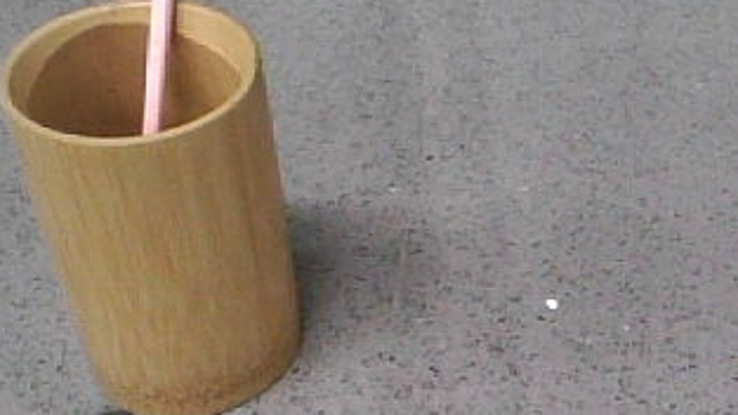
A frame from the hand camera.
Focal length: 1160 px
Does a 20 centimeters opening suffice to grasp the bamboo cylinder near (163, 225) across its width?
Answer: yes
